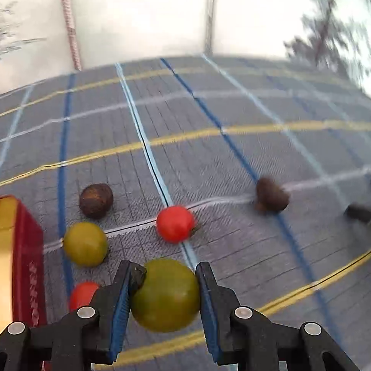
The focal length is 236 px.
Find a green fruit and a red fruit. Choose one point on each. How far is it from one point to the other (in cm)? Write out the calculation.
Green fruit: pixel (166, 298), depth ≈ 9.5 cm
Red fruit: pixel (174, 223), depth ≈ 18.7 cm
Offset in the image plane ≈ 2.7 cm
Depth offset = 18.7 - 9.5 = 9.2 cm
Straight-line distance = √(offset in the image plane² + depth offset²) = √(2.7² + 9.2²) = 9.6 cm
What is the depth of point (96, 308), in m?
0.078
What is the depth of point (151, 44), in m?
0.703
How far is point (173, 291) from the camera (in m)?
0.096
